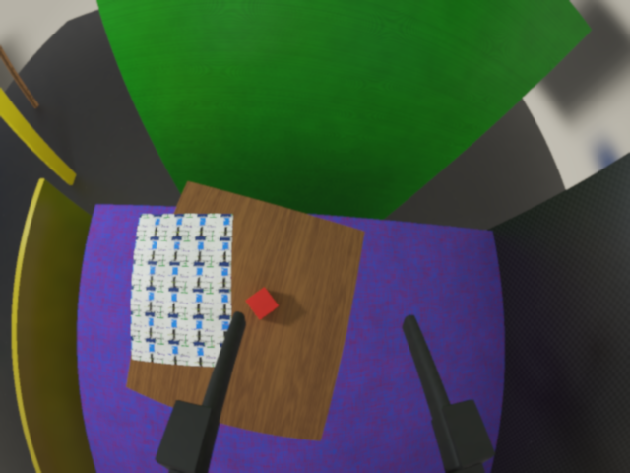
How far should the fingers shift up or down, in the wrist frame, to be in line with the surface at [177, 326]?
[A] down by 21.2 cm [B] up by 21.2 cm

A

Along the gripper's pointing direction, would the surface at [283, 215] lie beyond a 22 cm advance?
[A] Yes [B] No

A

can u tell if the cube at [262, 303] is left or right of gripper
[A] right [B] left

B

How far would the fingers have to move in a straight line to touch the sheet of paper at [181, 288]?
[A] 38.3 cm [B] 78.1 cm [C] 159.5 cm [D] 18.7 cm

A

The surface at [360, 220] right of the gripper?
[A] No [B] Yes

B

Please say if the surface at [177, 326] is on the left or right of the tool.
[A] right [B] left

B

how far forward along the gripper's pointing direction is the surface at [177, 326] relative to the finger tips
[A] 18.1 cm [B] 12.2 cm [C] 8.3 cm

A

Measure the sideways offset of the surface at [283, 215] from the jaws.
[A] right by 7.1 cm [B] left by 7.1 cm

B

